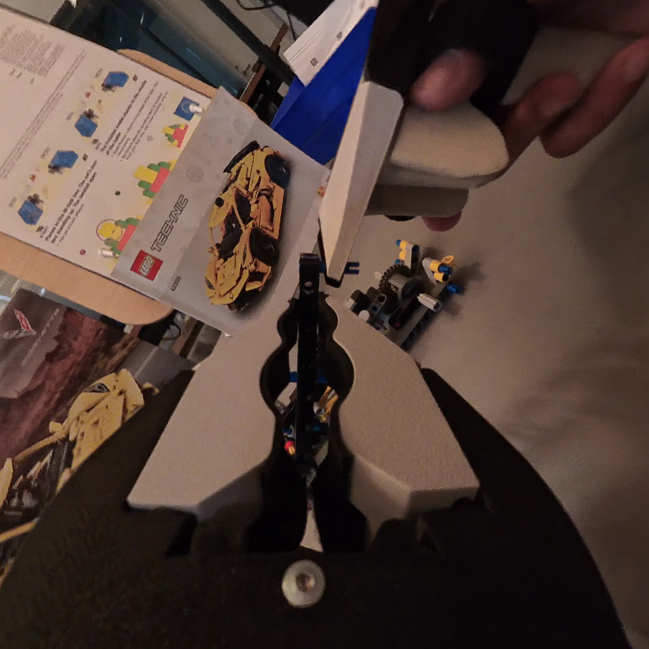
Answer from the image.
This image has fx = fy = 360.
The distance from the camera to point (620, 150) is 0.196 meters.
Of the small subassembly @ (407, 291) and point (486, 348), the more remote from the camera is the small subassembly @ (407, 291).
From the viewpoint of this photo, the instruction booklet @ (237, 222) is 0.437 meters away.
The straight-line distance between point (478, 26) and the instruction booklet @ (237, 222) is 0.357 meters.
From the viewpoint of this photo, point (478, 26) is 0.117 meters away.
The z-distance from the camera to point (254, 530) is 0.179 meters.
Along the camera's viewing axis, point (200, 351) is 3.071 meters out.
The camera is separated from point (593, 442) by 0.143 meters.
